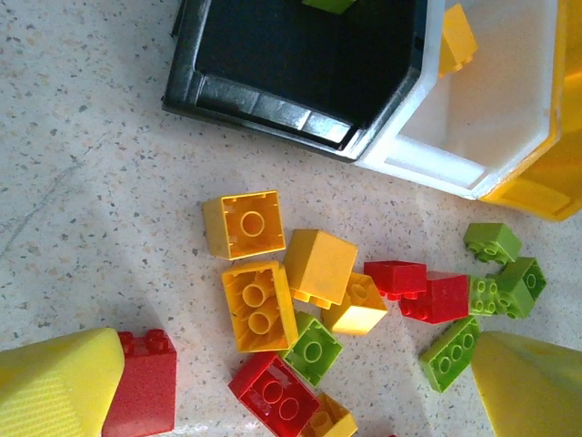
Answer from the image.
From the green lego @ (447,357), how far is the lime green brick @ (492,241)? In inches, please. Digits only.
4.0

